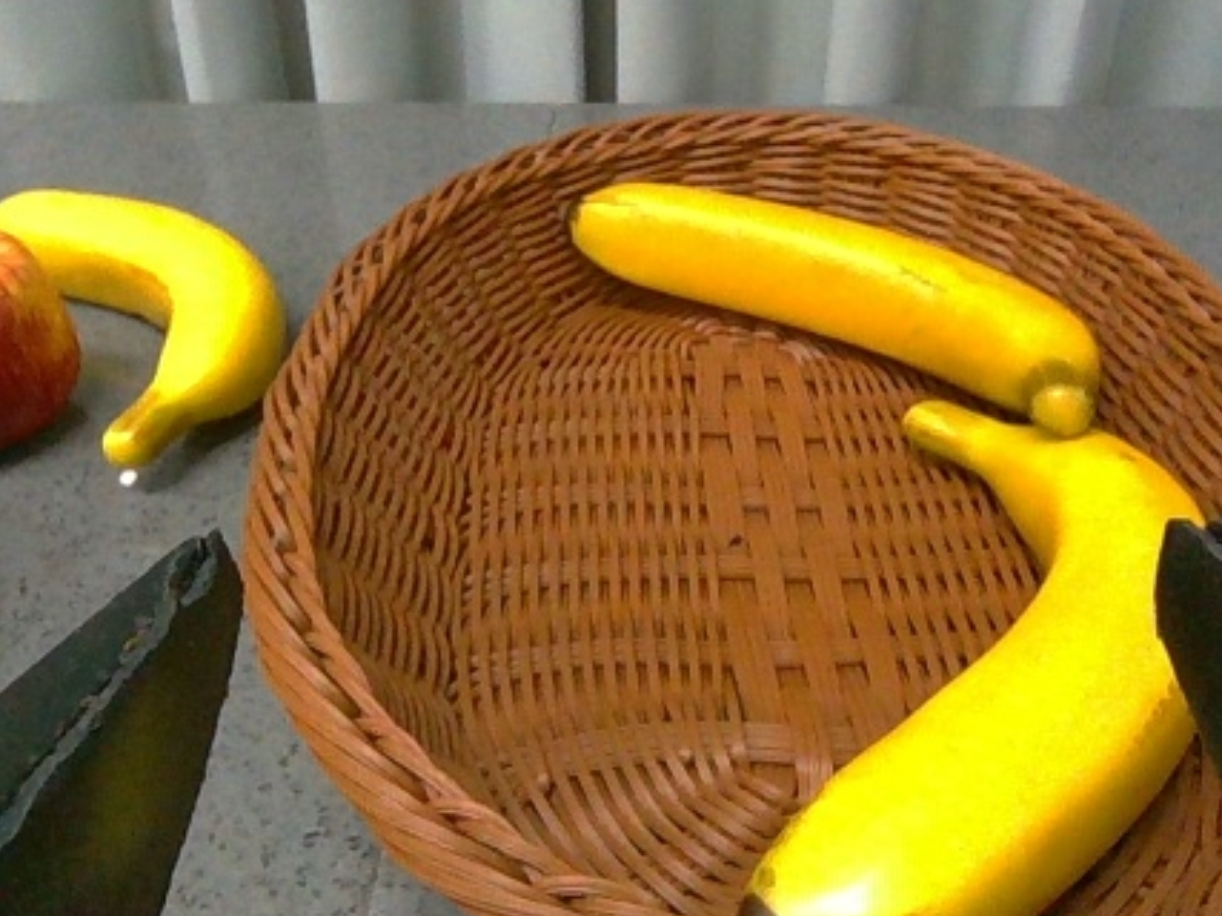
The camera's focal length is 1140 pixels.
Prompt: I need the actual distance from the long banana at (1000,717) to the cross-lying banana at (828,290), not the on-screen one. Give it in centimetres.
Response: ~18.1 centimetres

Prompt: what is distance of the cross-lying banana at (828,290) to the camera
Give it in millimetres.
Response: The camera is 384 millimetres from the cross-lying banana at (828,290).

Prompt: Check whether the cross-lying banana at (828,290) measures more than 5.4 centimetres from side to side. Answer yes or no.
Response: No

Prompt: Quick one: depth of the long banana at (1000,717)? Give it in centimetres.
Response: 22.4 centimetres or so.

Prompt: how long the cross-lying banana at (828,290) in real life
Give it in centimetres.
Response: It comes to about 18.0 centimetres.

